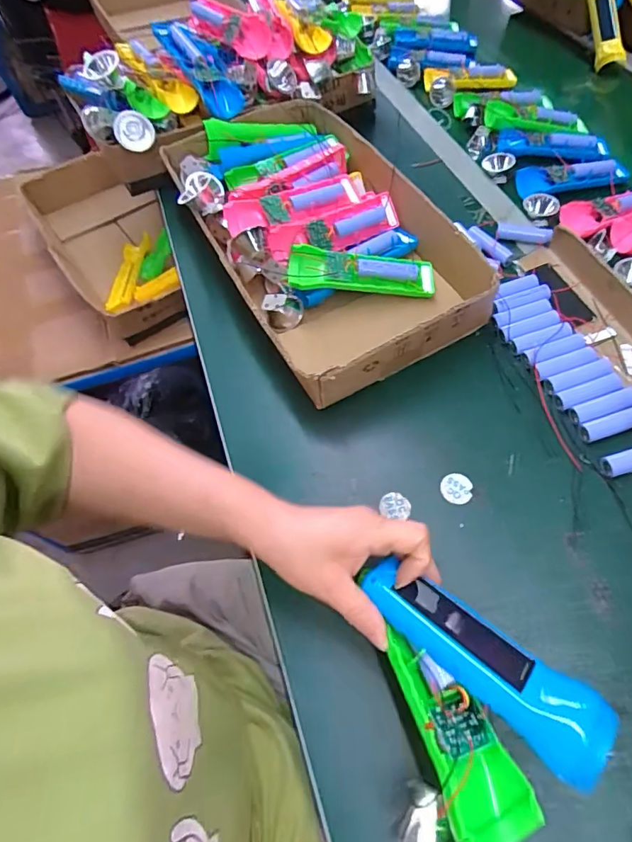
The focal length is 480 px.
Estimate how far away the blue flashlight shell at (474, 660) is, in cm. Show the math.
Edge pixels: (370, 562), (603, 771)
Actual size: about 18.8 cm
Size in pixels = sqrt((603 - 370)^2 + (771 - 562)^2) = 313 px
Depth = focal length * actual size / size in pixels = 480 * 18.8 / 313 = 28.8 cm
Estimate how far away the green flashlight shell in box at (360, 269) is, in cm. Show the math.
Edge pixels: (286, 266), (435, 287)
Actual size: about 16.4 cm
Size in pixels = sqrt((435 - 286)^2 + (287 - 266)^2) = 150 px
Depth = focal length * actual size / size in pixels = 480 * 16.4 / 150 = 52.5 cm
